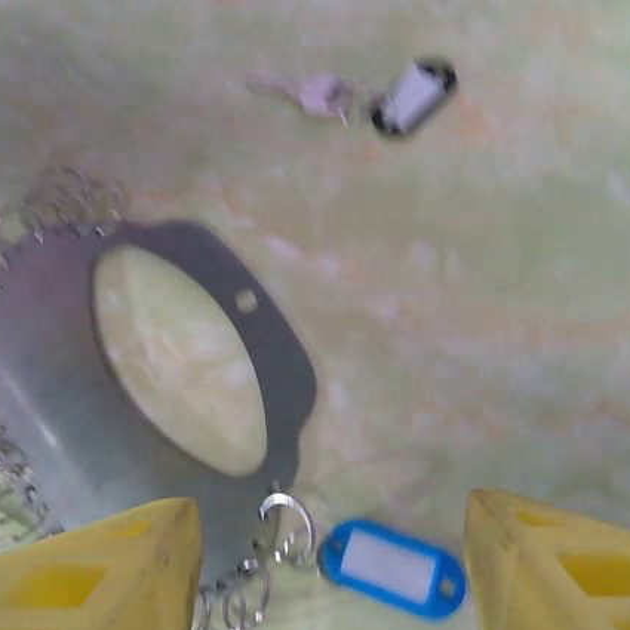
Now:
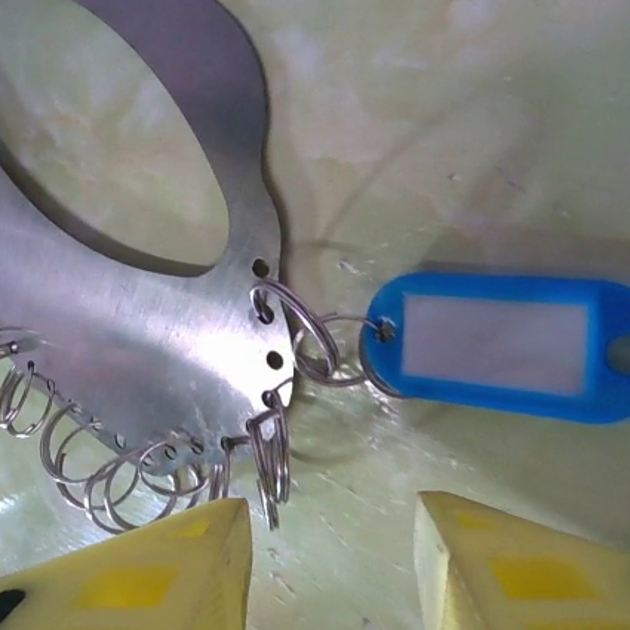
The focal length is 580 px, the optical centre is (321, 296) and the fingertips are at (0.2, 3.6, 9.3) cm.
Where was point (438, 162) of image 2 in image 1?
[385, 473]
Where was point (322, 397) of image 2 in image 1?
[274, 577]
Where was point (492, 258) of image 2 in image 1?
[397, 525]
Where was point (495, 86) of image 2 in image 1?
[421, 453]
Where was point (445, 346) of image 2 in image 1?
[365, 561]
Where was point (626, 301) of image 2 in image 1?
[451, 563]
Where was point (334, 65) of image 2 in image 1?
[352, 409]
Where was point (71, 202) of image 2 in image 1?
[138, 395]
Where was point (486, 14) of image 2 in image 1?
[427, 423]
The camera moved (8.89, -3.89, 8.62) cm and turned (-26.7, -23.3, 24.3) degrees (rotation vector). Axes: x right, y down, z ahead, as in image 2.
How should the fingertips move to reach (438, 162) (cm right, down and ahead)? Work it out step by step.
Match in image 1: (385, 473)
Lens distortion: small
Without the rotation = (385, 473) rotated by (26.7, 23.3, -24.3) degrees = (663, 102)
Disparity in x = 663 - 438 = 225 px
Pixels from centre = 663 - 321 = 342 px
Depth = (focal length * move right - pixels from centre * move ahead) / disparity = (580 * 8.89 - 342 * 8.62) / 225 = (5156.2 - 2948.04) / 225 = 2208.16 / 225 = 9.8 cm
Right of the camera = (x - centre x) * depth / focal length = (438 - 321) * 9.8 / 580 = 2.0 cm
Down from the camera = (y - centre y) * depth / focal length = (162 - 296) * 9.8 / 580 = -2.3 cm
From the fingertips = (right, down, depth) - fingertips = (2.0, -2.3, 9.8) - (0.2, 3.6, 9.3) = (1.8, -5.9, 0.5) cm
Is that point where the fingertips would close? no
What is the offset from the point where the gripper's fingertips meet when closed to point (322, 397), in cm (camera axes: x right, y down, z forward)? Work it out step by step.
Match in image 1: (274, 577)
Lens distortion: small
Without the rotation = (274, 577) rotated by (26.7, 23.3, -24.3) degrees = (570, 245)
Disparity in x = 570 - 322 = 248 px
Pixels from centre = 570 - 321 = 249 px
Depth = (focal length * move right - pixels from centre * move ahead) / disparity = (580 * 8.89 - 249 * 8.62) / 248 = (5156.2 - 2146.38) / 248 = 3009.82 / 248 = 12.1 cm
Right of the camera = (x - centre x) * depth / focal length = (322 - 321) * 12.1 / 580 = 0.0 cm
Down from the camera = (y - centre y) * depth / focal length = (397 - 296) * 12.1 / 580 = 2.1 cm
From the fingertips = (right, down, depth) - fingertips = (0.0, 2.1, 12.1) - (0.2, 3.6, 9.3) = (-0.2, -1.5, 2.8) cm
Is that point where the fingertips would close? no
